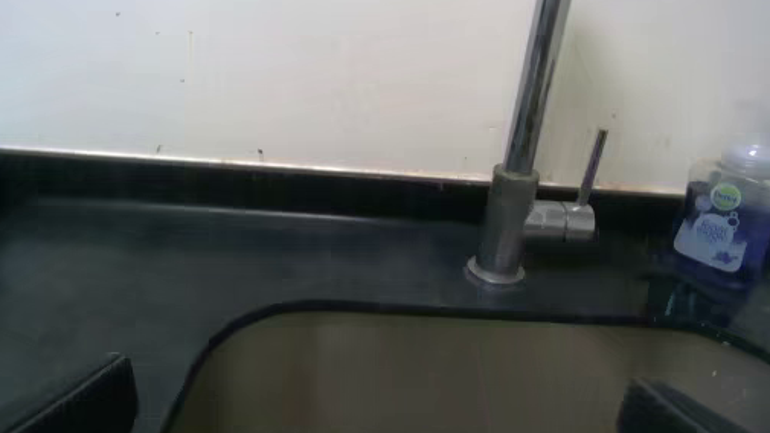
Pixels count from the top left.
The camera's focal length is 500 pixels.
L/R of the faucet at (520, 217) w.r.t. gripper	right
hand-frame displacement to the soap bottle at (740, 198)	right by 30 centimetres, down by 11 centimetres and forward by 31 centimetres
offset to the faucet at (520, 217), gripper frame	right by 11 centimetres, down by 11 centimetres and forward by 28 centimetres
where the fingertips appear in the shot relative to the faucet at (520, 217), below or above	below
